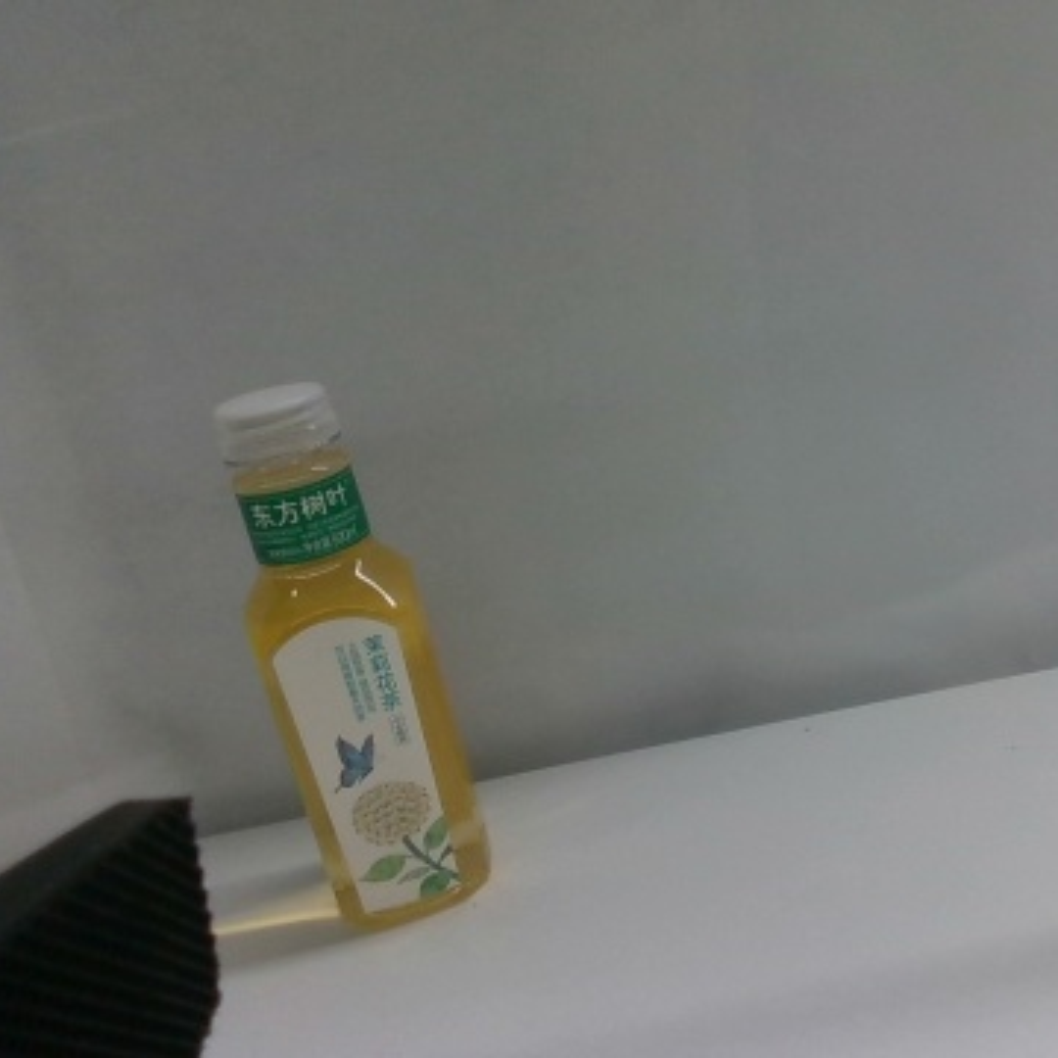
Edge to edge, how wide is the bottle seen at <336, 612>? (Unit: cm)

6.2

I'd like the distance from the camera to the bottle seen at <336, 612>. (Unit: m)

0.483

